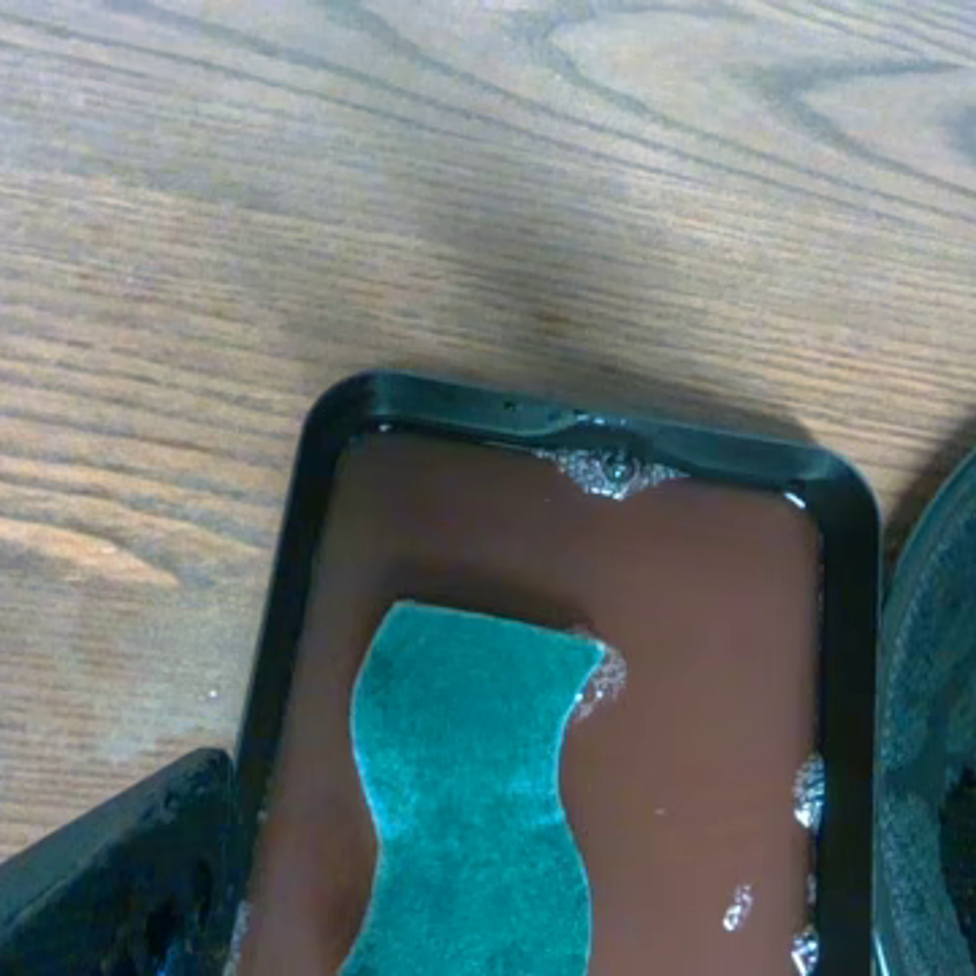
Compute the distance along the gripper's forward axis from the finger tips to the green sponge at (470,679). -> It's 13.9 centimetres.
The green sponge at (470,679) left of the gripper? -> Yes
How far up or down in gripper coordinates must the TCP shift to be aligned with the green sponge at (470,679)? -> Move the gripper 9.3 centimetres down.
